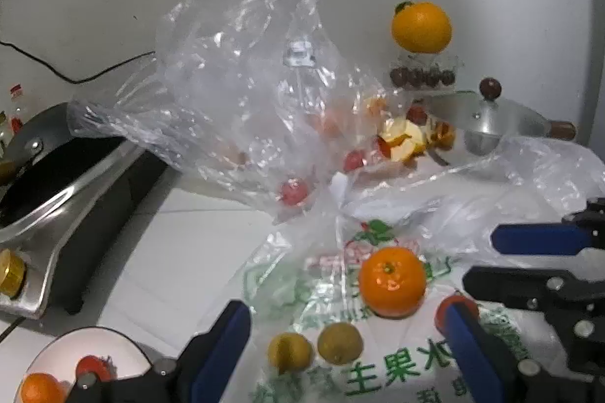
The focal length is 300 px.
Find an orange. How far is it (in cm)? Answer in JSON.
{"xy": [391, 282], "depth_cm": 17.8}
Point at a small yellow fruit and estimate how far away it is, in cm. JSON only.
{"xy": [290, 352], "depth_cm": 16.2}
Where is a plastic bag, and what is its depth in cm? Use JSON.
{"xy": [246, 97], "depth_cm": 25.6}
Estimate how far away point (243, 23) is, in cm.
22.0
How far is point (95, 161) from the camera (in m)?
0.256
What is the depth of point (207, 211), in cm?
31.7
